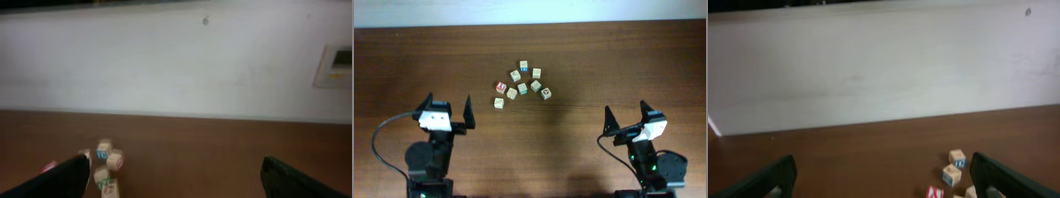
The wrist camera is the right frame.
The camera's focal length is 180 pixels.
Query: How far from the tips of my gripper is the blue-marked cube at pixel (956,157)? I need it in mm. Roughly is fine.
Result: 405
